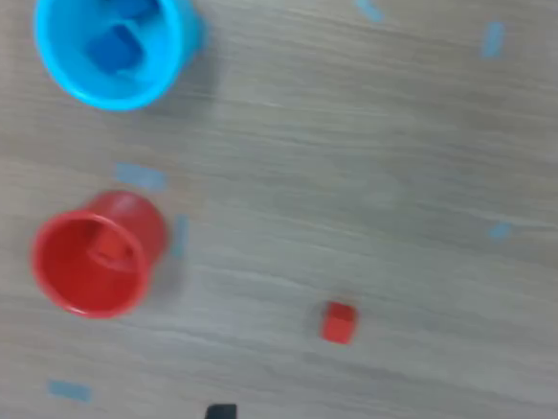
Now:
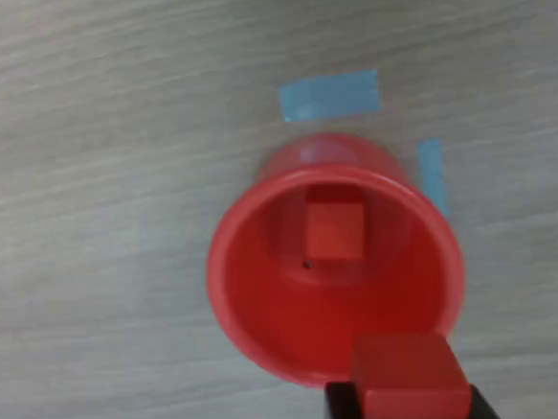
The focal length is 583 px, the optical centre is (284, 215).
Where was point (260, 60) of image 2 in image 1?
[109, 146]
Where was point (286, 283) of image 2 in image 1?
[89, 260]
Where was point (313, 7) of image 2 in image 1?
[141, 133]
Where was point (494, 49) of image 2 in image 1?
[220, 185]
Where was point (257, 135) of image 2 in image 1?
[97, 180]
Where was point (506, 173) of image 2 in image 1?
[216, 244]
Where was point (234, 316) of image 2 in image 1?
[42, 267]
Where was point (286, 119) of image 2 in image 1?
[114, 178]
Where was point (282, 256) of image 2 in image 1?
[92, 245]
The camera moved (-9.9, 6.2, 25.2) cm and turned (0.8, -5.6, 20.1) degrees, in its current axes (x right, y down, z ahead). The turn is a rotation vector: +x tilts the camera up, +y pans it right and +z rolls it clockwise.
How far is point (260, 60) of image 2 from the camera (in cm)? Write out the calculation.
Same point in image 1: (109, 146)
Lens distortion: small
With the camera's turn undone = (109, 146) rotated by (-0.8, 5.6, -20.1) degrees = (157, 209)
Shift in y = 209 - 60 = 149 px
Pixels from centre = 209 - 215 = -6 px
Depth = (focal length · move down - pixels from centre · move ahead) / shift = (583 · 6.2 - (-6) · 25.2) / 149 = (3614.6 - (-151.2)) / 149 = 3765.8 / 149 = 25.3 cm
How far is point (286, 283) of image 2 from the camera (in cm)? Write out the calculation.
Same point in image 1: (89, 260)
Lens distortion: small
With the camera's turn undone = (89, 260) rotated by (-0.8, 5.6, -20.1) degrees = (177, 320)
Shift in x = 177 - 286 = -109 px
Pixels from centre = 177 - 284 = -107 px
Depth = (focal length · move right - pixels from centre · move ahead) / shift = (583 · (-9.9) - (-107) · 25.2) / (-109) = (-5771.7 - (-2696.4)) / (-109) = -3075.3 / (-109) = 28.2 cm
